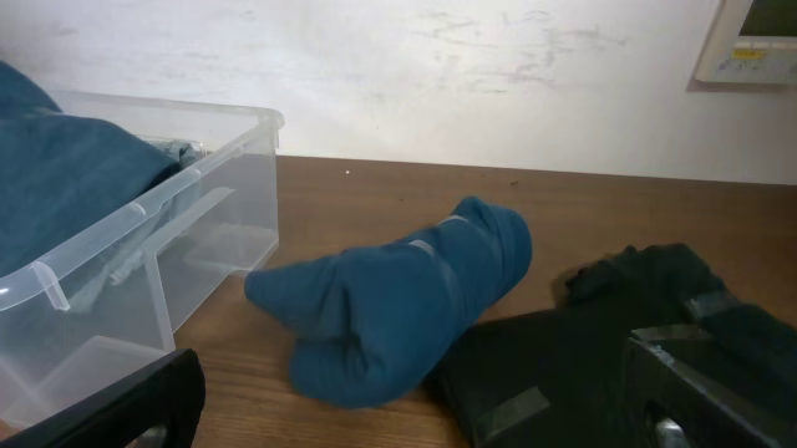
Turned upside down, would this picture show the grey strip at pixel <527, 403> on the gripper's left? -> yes
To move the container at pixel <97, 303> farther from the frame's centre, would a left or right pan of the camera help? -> right
